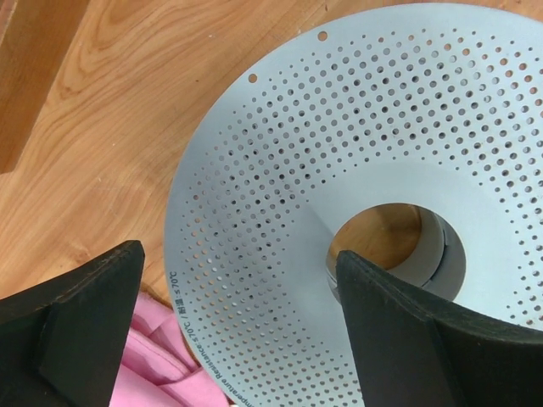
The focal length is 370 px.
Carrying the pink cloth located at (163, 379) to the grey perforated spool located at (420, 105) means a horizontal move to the right in the frame.
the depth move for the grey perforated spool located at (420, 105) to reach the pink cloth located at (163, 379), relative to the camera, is farther
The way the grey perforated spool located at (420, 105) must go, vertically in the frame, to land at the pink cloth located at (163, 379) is down.
